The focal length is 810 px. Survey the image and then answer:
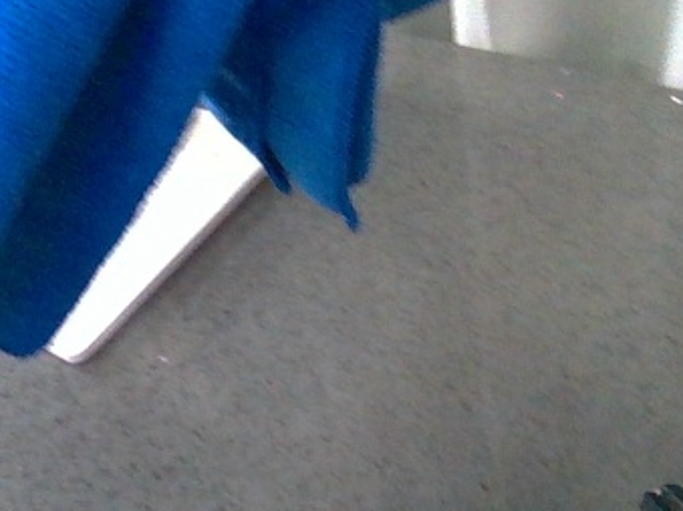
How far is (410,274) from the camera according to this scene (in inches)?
20.70

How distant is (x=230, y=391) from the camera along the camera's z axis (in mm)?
476

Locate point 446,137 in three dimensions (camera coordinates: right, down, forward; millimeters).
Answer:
(76, -87, 629)

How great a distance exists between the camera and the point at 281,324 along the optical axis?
0.51 metres

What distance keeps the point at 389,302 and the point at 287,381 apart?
0.08m

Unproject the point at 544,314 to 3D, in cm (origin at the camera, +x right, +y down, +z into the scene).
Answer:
(11.5, 3.5, 48.0)

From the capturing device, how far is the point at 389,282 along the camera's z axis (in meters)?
0.52

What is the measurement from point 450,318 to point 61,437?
0.25 meters

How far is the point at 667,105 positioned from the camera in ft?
1.99

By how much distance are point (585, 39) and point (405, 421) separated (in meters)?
0.34

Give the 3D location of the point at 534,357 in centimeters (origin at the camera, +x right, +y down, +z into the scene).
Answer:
(10.5, 5.7, 45.8)

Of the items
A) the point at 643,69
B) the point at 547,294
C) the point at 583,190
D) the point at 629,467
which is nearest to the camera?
the point at 629,467

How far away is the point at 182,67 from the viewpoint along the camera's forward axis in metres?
0.15

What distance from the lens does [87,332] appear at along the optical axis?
519 millimetres

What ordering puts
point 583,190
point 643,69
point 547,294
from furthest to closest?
point 643,69 > point 583,190 > point 547,294

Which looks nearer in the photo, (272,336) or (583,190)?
(272,336)

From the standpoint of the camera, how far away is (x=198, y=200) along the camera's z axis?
1.976 ft

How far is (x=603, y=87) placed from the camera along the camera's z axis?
0.64m

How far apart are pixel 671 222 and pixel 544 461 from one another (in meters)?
0.19

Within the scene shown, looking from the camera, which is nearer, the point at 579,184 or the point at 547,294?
the point at 547,294

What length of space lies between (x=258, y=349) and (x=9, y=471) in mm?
171

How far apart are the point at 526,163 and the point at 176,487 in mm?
329

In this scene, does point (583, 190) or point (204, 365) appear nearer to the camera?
point (204, 365)
